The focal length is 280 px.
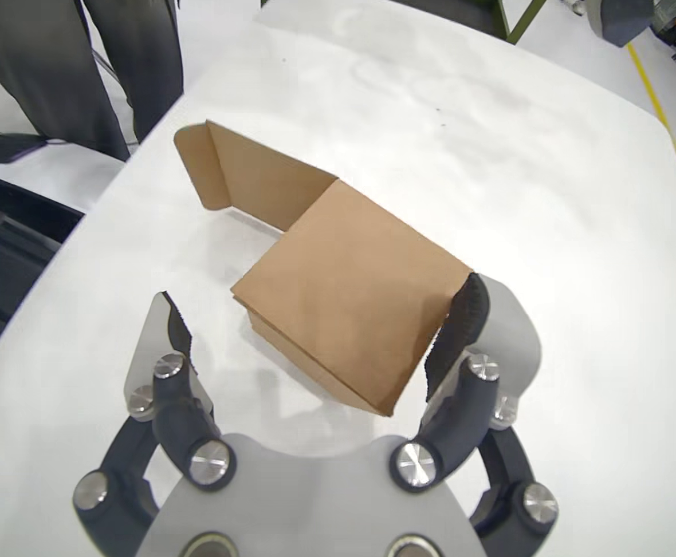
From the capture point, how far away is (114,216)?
0.654ft

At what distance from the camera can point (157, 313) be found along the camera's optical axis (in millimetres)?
96

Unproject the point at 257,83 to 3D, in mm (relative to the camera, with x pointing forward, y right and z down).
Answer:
(270, -84, -202)

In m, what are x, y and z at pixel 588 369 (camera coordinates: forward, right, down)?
(0.215, 0.201, 0.073)

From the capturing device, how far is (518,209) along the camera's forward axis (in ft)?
0.857

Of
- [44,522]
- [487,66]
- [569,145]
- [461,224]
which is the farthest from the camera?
[487,66]

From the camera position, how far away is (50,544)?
0.406 ft

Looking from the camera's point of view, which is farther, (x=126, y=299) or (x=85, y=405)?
(x=126, y=299)

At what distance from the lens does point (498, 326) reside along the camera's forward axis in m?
0.085

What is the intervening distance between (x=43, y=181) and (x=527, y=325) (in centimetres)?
71.0

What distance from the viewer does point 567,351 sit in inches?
8.58

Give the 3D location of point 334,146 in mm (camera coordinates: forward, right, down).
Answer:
(254, -5, -124)

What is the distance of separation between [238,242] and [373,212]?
120mm

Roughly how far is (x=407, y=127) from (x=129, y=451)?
0.317 meters

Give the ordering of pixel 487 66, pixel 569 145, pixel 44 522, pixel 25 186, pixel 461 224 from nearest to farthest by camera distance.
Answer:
pixel 44 522, pixel 461 224, pixel 569 145, pixel 487 66, pixel 25 186

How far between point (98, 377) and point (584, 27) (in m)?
4.054

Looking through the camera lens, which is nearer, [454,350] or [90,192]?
[454,350]

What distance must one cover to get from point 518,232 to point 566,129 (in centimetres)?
19.2

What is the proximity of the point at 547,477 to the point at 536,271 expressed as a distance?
158 mm

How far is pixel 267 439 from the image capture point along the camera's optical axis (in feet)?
0.540

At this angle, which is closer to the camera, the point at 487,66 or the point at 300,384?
the point at 300,384

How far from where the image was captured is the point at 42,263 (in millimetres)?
419

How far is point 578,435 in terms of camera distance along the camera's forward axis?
0.195 meters
